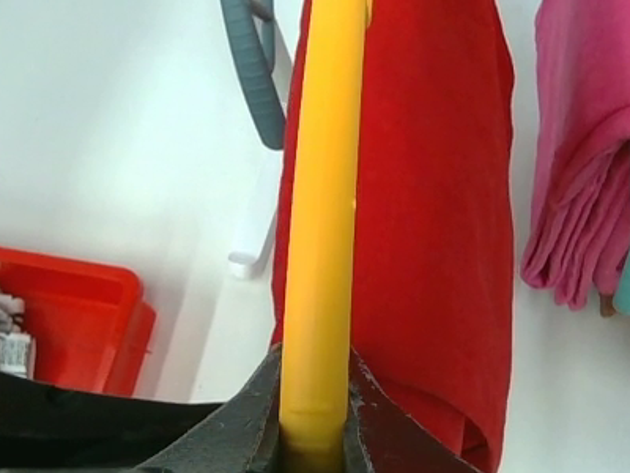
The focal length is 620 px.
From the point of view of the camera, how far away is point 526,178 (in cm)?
57.9

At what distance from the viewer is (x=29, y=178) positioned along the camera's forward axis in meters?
0.70

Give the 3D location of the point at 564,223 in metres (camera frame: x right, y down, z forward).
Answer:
(0.147, -0.008, 0.360)

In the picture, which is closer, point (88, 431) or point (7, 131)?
point (88, 431)

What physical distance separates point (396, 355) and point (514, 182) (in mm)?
432

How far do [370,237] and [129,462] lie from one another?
9.9 cm

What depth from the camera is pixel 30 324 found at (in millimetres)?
618

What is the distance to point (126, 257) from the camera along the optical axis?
0.64m

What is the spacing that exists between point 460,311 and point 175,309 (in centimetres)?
43.6

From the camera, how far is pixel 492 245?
239 millimetres

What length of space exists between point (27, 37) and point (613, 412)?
78.3 centimetres

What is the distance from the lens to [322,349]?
10.0cm

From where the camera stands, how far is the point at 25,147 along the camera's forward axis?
0.72m

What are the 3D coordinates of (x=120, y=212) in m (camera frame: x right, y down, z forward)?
(-0.205, -0.025, 0.659)

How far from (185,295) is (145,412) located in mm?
428

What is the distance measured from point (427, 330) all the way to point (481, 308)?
0.03m

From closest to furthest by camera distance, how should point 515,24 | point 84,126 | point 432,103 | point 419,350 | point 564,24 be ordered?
1. point 419,350
2. point 432,103
3. point 564,24
4. point 515,24
5. point 84,126

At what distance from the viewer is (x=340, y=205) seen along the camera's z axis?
107 mm

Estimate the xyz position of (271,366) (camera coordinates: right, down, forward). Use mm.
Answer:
(-9, 26, 122)

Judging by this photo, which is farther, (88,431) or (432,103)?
(432,103)

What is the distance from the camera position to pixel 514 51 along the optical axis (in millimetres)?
639

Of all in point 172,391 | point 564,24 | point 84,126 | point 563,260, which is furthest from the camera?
point 84,126

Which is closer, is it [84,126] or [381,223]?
[381,223]
